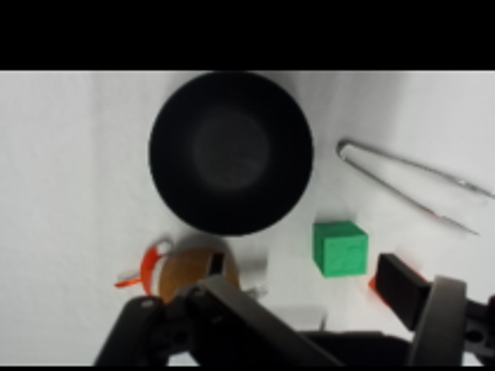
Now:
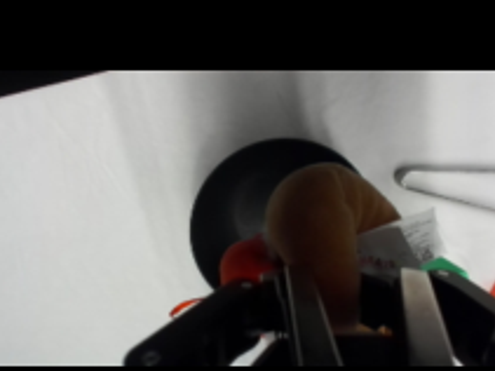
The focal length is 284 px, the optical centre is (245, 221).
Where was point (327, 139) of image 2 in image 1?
[292, 96]
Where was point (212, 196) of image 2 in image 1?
[179, 111]
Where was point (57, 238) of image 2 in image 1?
[10, 114]
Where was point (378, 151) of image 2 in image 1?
[330, 121]
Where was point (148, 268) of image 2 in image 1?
[100, 171]
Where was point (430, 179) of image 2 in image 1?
[364, 157]
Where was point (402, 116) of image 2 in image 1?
[356, 96]
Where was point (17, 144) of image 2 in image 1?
out of view
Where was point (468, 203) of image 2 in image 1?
[386, 185]
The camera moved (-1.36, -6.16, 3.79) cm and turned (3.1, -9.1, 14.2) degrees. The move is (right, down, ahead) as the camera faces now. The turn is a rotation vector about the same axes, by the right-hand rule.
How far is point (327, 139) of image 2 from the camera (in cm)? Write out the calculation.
Same point in image 1: (292, 96)
Lens distortion: small
Without the rotation = (292, 96) rotated by (-3.1, 9.1, -14.2) degrees = (307, 97)
Shift in y = 97 - 139 = -42 px
Pixels from centre = 97 - 221 = -124 px
Depth = (focal length * move down - pixels from centre * move ahead) / shift = (284 * (-6.16) - (-124) * 3.79) / (-42) = (-1749.44 - (-469.96)) / (-42) = -1279.48 / (-42) = 30.5 cm
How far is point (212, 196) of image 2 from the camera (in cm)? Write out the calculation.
Same point in image 1: (179, 111)
Lens distortion: small
Without the rotation = (179, 111) rotated by (-3.1, 9.1, -14.2) degrees = (204, 144)
Shift in y = 144 - 196 = -52 px
Pixels from centre = 144 - 221 = -77 px
Depth = (focal length * move down - pixels from centre * move ahead) / shift = (284 * (-6.16) - (-77) * 3.79) / (-52) = (-1749.44 - (-291.83)) / (-52) = -1457.61 / (-52) = 28.0 cm
